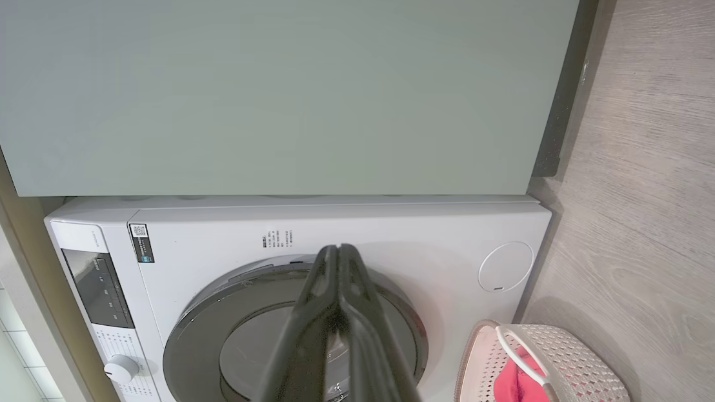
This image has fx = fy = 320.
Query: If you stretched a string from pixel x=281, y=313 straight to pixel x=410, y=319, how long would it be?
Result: Approx. 0.232 metres.
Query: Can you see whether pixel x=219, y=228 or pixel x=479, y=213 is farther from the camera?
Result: Pixel x=479, y=213.
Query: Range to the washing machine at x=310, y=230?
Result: Approx. 0.505 metres.
